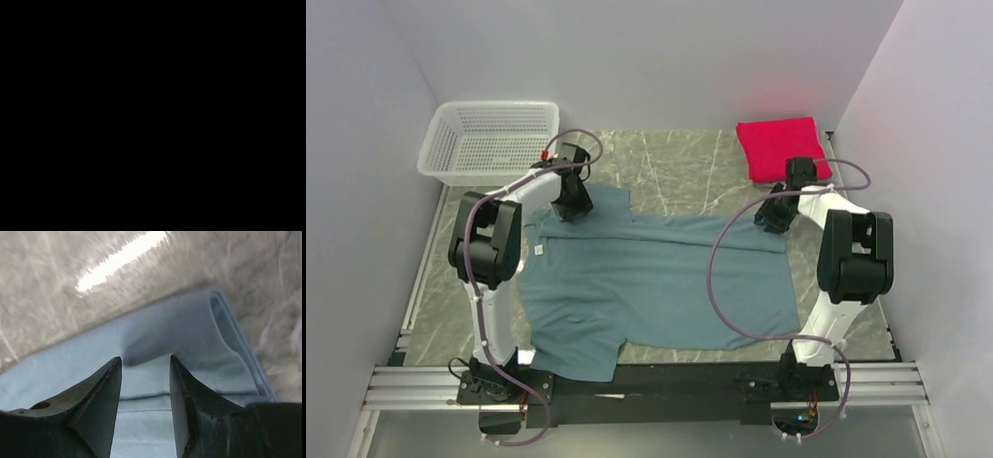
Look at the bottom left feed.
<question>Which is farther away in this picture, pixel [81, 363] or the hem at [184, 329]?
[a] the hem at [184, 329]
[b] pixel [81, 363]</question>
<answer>b</answer>
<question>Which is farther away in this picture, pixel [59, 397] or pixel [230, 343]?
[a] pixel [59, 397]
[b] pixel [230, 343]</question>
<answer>b</answer>
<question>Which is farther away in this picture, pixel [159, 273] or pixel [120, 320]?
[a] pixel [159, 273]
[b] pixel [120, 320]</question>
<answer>b</answer>
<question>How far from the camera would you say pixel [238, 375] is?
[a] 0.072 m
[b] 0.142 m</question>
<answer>b</answer>
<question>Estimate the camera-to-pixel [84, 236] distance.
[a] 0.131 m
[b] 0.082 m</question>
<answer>a</answer>
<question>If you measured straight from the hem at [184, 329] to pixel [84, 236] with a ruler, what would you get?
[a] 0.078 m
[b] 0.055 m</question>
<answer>a</answer>
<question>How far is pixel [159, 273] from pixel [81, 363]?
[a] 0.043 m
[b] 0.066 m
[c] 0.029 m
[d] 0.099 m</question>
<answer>d</answer>
